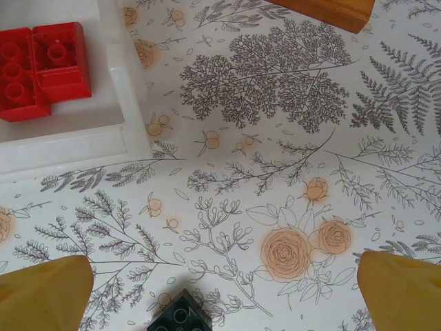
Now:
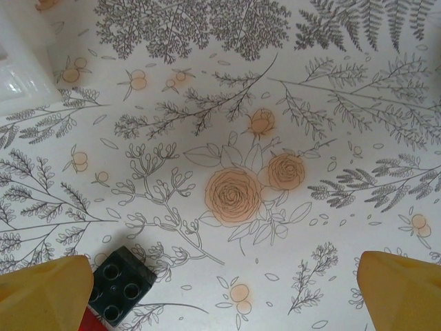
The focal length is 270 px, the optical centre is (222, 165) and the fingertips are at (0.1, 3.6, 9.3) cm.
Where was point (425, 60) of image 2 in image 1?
out of view
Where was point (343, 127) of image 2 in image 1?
[388, 202]
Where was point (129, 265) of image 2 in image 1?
[191, 308]
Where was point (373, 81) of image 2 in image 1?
[417, 162]
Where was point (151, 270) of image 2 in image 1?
[207, 314]
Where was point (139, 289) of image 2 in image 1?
out of view
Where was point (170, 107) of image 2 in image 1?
[237, 168]
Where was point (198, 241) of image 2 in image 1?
[251, 291]
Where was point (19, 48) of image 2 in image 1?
[136, 116]
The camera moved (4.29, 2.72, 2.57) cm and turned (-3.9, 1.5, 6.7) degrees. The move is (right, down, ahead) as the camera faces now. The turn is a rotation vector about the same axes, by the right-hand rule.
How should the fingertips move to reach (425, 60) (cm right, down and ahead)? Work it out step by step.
In image 1: out of view, so can't triangulate
Depth ≈ 21.0 cm
Right of the camera ≈ 16.0 cm
Down from the camera ≈ -8.3 cm
Offset = (right, down, depth) - fingertips = (16.0, -8.3, 21.0) - (0.1, 3.6, 9.3) = (15.9, -11.9, 11.7) cm
Between the fingers? no
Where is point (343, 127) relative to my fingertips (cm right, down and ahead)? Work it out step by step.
In image 1: (388, 202)
Lens distortion: small
Corrected for the turn = (388, 202) rotated by (3.9, -1.5, -6.7) degrees = (380, 164)
Parallax in x = 380 - 343 = 37 px
Pixels from centre = 380 - 222 = 158 px
Depth = (focal length × move right - pixels from centre × move ahead) / parallax = (270 × 4.29 - 158 × 2.57) / 37 = (1158.3 - 406.06) / 37 = 752.24 / 37 = 20.3 cm
Right of the camera = (x - centre x) × depth / focal length = (343 - 222) × 20.3 / 270 = 9.1 cm
Down from the camera = (y - centre y) × depth / focal length = (127 - 165) × 20.3 / 270 = -2.9 cm
Offset = (right, down, depth) - fingertips = (9.1, -2.9, 20.3) - (0.1, 3.6, 9.3) = (9.0, -6.5, 11.0) cm
Between the fingers? no
